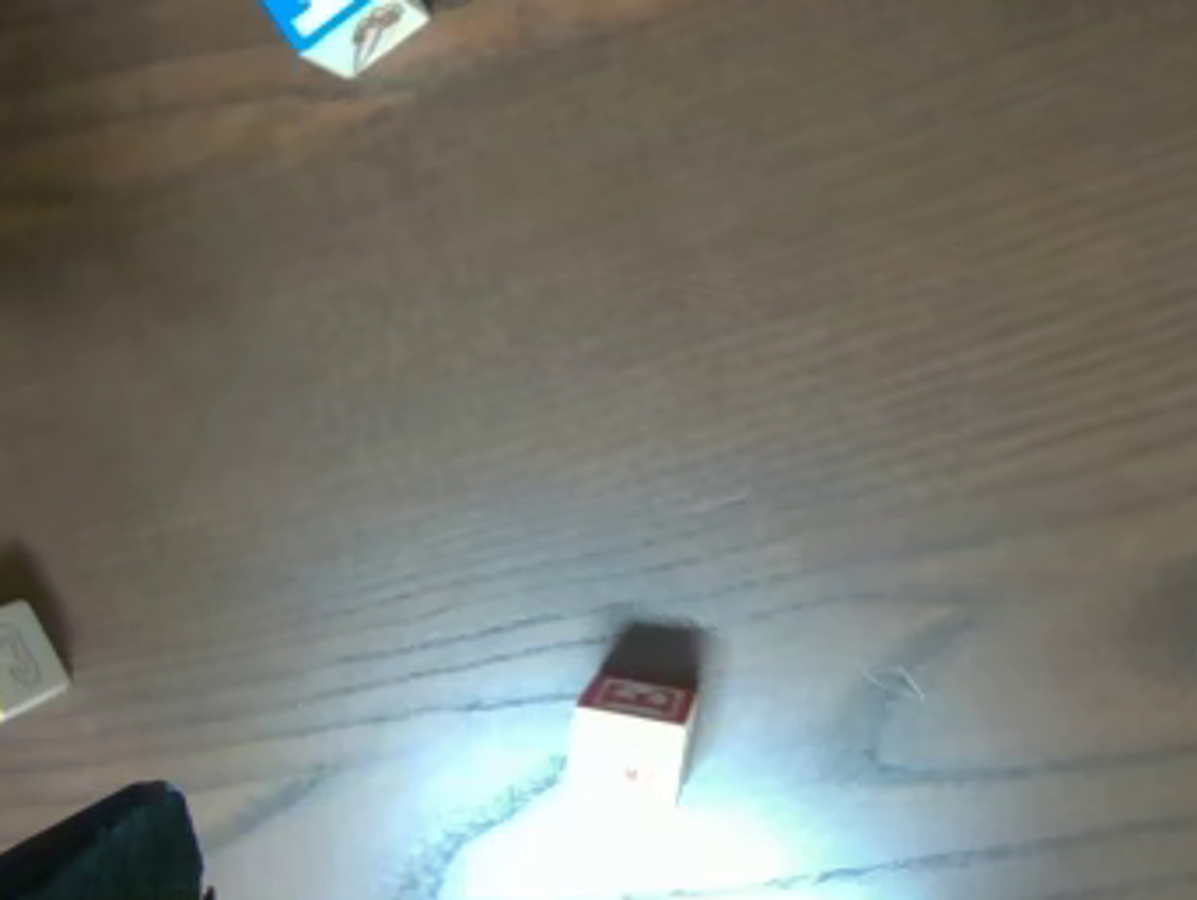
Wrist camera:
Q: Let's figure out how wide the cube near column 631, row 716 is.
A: 3.1 centimeters
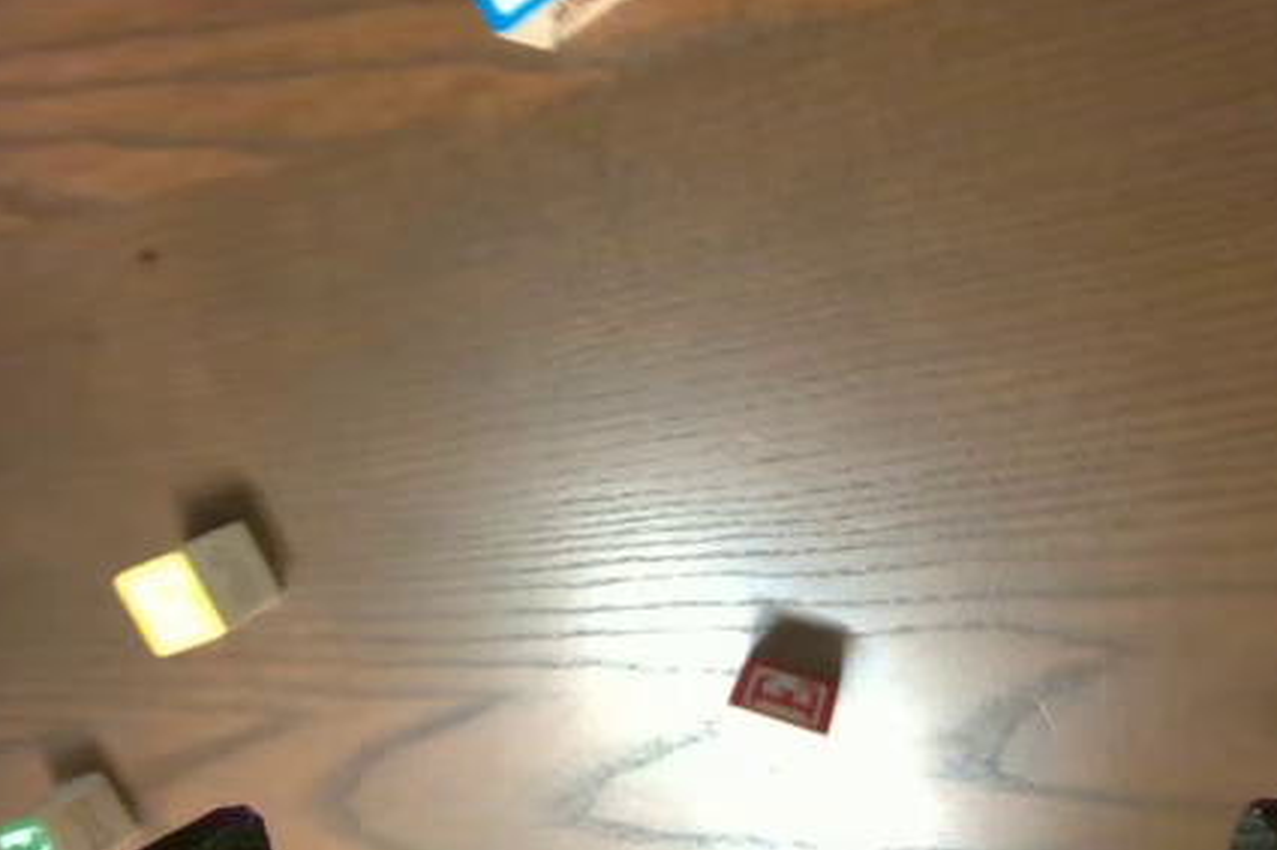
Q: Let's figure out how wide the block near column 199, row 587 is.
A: 2.9 centimeters
